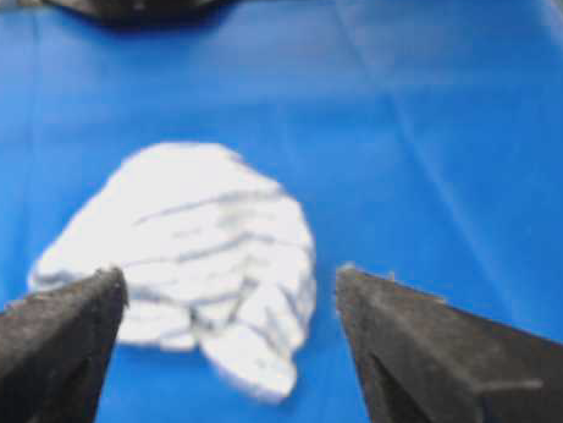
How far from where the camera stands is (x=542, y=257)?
504 mm

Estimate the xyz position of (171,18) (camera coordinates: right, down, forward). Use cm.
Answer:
(-10.4, -18.2, 75.6)

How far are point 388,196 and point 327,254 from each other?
7.6 centimetres

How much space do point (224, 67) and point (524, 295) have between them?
0.338 meters

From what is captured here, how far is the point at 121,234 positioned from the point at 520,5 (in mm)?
525

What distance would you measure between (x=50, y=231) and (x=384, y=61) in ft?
1.100

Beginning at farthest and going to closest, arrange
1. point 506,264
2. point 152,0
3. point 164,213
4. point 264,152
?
1. point 152,0
2. point 264,152
3. point 506,264
4. point 164,213

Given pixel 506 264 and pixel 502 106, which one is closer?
pixel 506 264

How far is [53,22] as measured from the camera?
2.506 feet

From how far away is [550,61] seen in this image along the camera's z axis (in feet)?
2.297

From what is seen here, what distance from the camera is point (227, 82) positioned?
2.210 ft

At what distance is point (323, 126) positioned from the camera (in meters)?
0.619

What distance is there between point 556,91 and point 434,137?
5.07 inches

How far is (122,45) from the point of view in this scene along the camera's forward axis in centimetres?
72.7

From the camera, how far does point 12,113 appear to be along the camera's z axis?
632 millimetres

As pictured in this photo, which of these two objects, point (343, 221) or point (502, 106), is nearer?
point (343, 221)

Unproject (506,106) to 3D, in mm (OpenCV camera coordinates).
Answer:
(177, -82, 643)

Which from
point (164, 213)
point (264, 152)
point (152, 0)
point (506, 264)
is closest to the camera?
point (164, 213)

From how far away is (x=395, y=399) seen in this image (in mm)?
131

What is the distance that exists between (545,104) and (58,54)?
0.418 m

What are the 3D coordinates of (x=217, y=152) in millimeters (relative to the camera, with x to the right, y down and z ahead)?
(-35, -33, 440)

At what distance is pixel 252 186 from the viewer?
1.422ft

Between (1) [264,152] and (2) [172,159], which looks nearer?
(2) [172,159]
